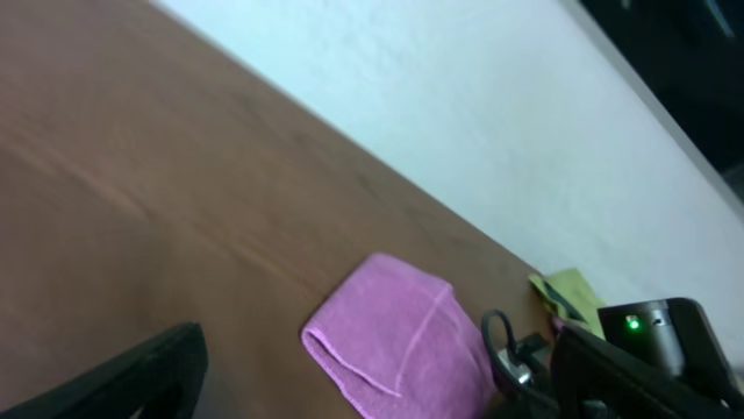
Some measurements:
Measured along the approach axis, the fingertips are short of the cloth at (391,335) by 0.207 m.
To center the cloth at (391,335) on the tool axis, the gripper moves 0.016 m to the right and 0.201 m down.
